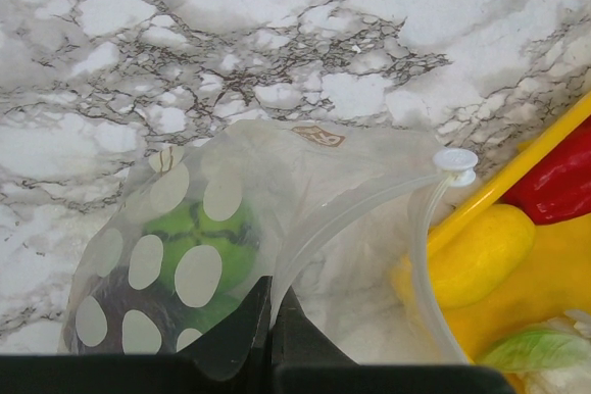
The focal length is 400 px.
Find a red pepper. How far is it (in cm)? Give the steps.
Location: (570, 186)
Endpoints: (554, 149), (575, 216)
Size in pixels = sqrt((575 - 554)^2 + (216 - 149)^2) = 70 px
Actual size: about 5.7 cm
Depth = focal length * actual size / size in pixels = 400 * 5.7 / 70 = 32.6 cm
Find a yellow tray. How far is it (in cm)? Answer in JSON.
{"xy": [563, 276], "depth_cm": 37.7}
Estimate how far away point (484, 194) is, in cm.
30.0
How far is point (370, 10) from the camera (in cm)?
35.3
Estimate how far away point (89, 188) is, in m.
0.31
